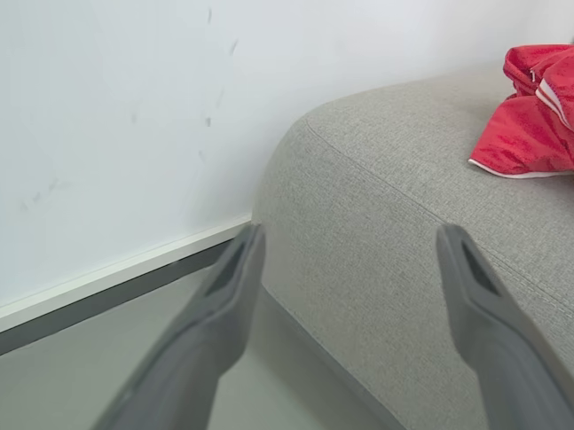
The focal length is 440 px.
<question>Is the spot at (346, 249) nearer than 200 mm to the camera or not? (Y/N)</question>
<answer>N</answer>
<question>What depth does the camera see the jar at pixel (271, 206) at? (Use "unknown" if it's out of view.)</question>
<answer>unknown</answer>
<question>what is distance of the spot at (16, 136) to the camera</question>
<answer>436 mm</answer>
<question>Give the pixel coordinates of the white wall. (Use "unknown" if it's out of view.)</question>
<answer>(2, 64)</answer>
